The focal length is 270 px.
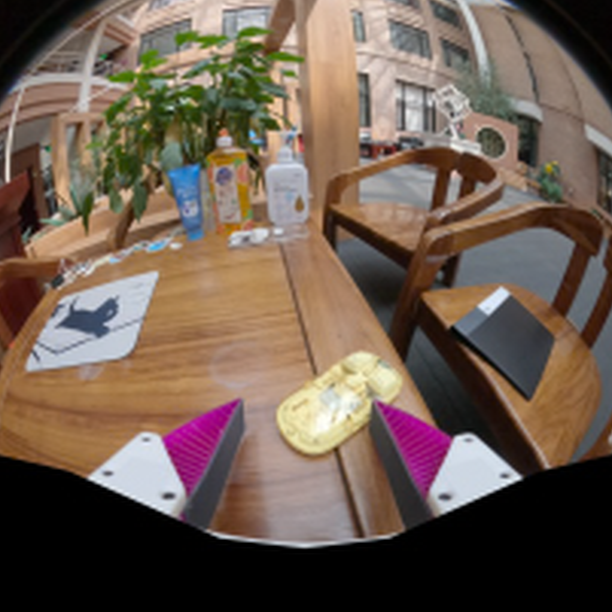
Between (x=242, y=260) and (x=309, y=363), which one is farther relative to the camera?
(x=242, y=260)

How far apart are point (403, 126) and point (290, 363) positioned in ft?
26.547

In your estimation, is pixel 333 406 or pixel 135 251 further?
pixel 135 251

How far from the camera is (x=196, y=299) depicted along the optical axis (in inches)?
13.49

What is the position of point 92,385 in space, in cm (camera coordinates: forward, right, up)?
(21.8, -24.3, -9.0)

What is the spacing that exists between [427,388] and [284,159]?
88.7 cm

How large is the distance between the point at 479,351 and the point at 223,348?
1.517 feet

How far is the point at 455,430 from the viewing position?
28.91 inches

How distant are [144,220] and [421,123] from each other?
308.78 inches

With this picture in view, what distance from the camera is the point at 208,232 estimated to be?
551 mm

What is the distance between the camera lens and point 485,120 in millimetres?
4147

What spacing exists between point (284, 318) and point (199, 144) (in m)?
0.817

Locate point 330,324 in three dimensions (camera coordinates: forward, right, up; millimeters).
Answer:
(293, 27, -20)

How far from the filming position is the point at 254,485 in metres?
0.156

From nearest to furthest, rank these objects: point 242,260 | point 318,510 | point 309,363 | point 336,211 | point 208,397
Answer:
point 318,510, point 208,397, point 309,363, point 242,260, point 336,211

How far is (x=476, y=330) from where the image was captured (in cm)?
47.6

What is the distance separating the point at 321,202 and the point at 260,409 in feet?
5.199

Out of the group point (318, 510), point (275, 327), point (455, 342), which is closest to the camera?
point (318, 510)

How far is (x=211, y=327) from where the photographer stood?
11.70 inches

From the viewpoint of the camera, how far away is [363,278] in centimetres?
148.0

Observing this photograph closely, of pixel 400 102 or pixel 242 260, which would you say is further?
pixel 400 102

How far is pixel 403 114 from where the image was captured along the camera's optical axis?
5632mm

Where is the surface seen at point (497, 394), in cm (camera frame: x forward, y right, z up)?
(37.4, 35.4, -16.2)
